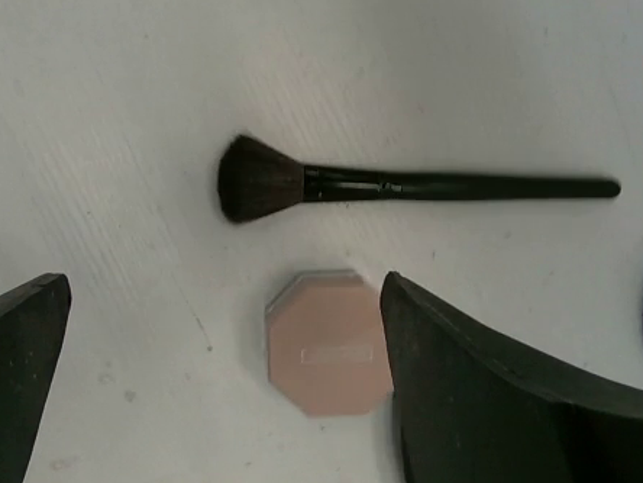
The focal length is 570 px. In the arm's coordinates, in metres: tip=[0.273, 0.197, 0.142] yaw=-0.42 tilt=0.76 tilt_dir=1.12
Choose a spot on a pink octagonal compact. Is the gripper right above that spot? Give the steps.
Pink octagonal compact: at (328, 340)
Spot straight below the gripper: (227, 227)
Gap right in the image ≈ 0.045 m
Gap up in the image ≈ -0.048 m
Image right, in the arm's axes = (cos(yaw), sin(yaw)) = (cos(-0.42), sin(-0.42)) = (0.913, -0.408)
Image up, in the arm's axes = (-sin(yaw), cos(yaw)) = (0.408, 0.913)
Move = gap right · image right + gap up · image up = 0.045 · (0.913, -0.408) + (-0.048) · (0.408, 0.913) = (0.022, -0.062) m
Goal = tip + move = (0.273, 0.197) + (0.022, -0.062) = (0.295, 0.135) m
Length of the move = √(0.022² + (-0.062)²) = 0.066 m
Lined up (within 0.02 m)? 0.066 ≥ 0.02, so no
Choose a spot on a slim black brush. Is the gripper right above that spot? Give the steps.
Slim black brush: at (407, 182)
Spot straight below the gripper: (227, 227)
Gap right in the image ≈ 0.084 m
Gap up in the image ≈ 0.023 m
Image right, in the arm's axes = (cos(yaw), sin(yaw)) = (cos(-0.42), sin(-0.42)) = (0.913, -0.408)
Image up, in the arm's axes = (-sin(yaw), cos(yaw)) = (0.408, 0.913)
Move = gap right · image right + gap up · image up = 0.084 · (0.913, -0.408) + 0.023 · (0.408, 0.913) = (0.086, -0.013) m
Goal = tip + move = (0.273, 0.197) + (0.086, -0.013) = (0.359, 0.184) m
Length of the move = √(0.086² + (-0.013)²) = 0.087 m
Lined up (within 0.02 m)? 0.087 ≥ 0.02, so no
